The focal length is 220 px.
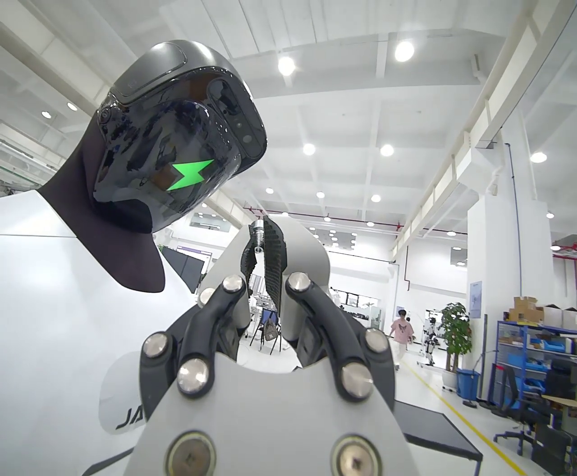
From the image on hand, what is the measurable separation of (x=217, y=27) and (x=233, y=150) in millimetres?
5249

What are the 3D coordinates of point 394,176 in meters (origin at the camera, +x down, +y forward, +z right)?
(-1.546, 6.314, 3.404)

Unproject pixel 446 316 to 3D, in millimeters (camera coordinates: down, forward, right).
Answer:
(1985, 4714, 3810)

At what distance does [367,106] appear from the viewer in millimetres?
4612

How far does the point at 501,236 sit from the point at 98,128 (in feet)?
20.98

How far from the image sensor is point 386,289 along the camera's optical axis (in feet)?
26.39

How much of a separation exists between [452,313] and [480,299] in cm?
67.6

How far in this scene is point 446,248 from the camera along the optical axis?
7763 millimetres

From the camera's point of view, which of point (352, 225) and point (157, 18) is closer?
point (157, 18)

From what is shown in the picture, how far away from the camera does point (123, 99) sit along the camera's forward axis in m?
0.21

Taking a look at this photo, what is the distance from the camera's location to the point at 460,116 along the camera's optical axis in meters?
4.35

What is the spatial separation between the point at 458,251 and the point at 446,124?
204.42 inches

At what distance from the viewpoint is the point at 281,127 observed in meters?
5.58

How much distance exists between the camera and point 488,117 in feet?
12.57

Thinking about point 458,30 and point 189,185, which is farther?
point 458,30

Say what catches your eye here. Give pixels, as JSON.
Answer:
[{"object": "small silver threaded bolt", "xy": [257, 232]}]

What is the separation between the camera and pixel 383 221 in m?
8.52

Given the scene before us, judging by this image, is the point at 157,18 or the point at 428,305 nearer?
the point at 157,18
